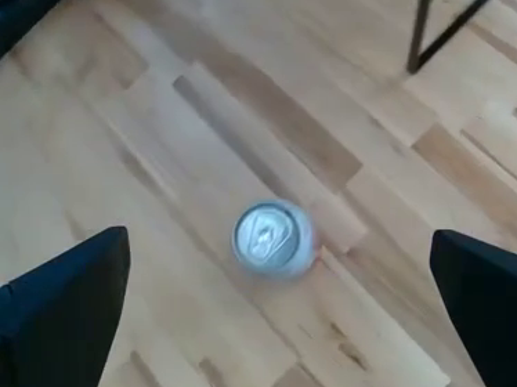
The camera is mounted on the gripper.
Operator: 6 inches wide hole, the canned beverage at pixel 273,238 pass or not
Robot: yes
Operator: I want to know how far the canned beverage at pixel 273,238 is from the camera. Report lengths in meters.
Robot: Maybe 0.342 meters.
